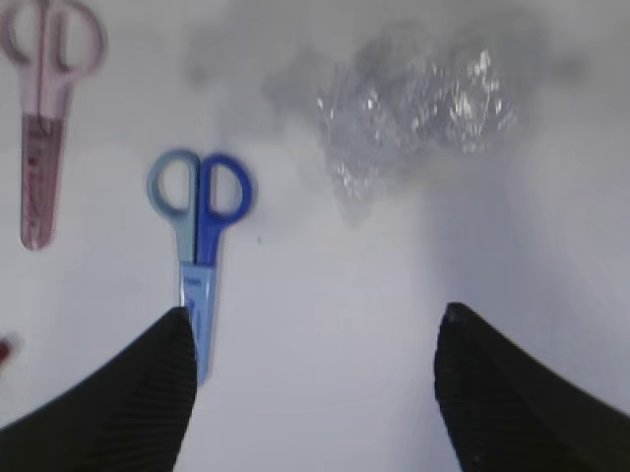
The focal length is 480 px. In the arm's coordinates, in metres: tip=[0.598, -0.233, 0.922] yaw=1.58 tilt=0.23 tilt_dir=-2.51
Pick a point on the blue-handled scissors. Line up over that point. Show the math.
Blue-handled scissors: at (200, 221)
Where the gripper would land: (342, 209)
Error right in the picture ~ -0.072 m
Error up in the picture ~ -0.006 m
Picture right, in the arm's axes = (cos(yaw), sin(yaw)) = (cos(1.58), sin(1.58)) = (-0.009, 1.000)
Picture up, in the arm's axes = (-sin(yaw), cos(yaw)) = (-1.000, -0.009)
Move = error right * picture right + error up * picture up = -0.072 * (-0.009, 1.000) + (-0.006) * (-1.000, -0.009) = (0.007, -0.072) m
New position = tip + move = (0.598, -0.233) + (0.007, -0.072) = (0.605, -0.305) m
Distance to move = sqrt(0.007**2 + (-0.072)**2) = 0.072 m
Lined up to begin with (within 0.02 m)? 0.072 >= 0.02, so no
